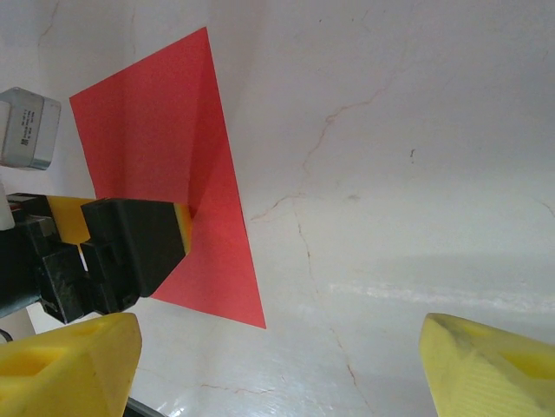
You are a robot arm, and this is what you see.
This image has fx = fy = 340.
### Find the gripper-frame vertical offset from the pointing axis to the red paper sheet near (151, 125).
Up by 14 mm

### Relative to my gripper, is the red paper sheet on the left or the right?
Left

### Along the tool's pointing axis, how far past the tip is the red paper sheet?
184 mm

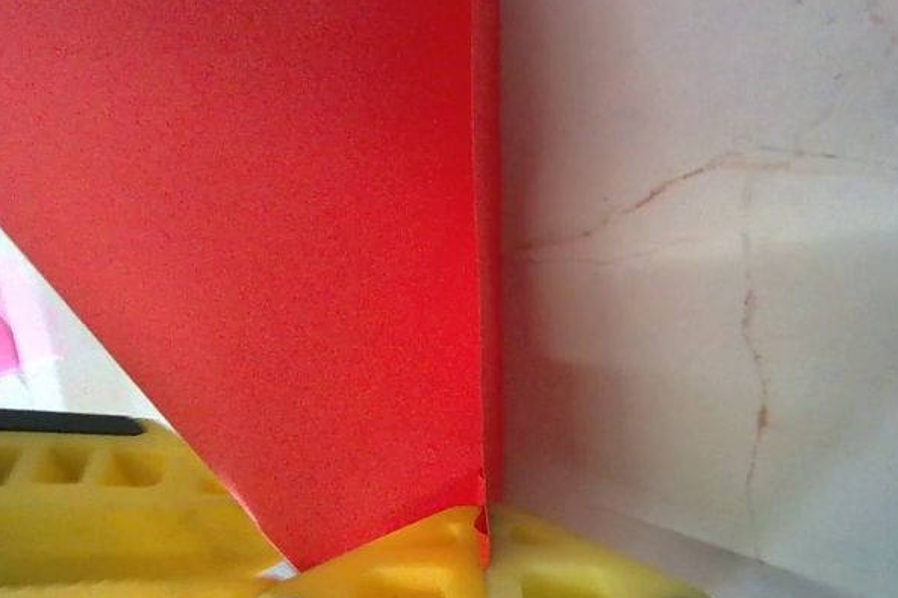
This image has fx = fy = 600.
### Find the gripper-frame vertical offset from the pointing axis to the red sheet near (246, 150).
Up by 53 mm

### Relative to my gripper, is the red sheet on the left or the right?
Left

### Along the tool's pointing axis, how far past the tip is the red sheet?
37 mm

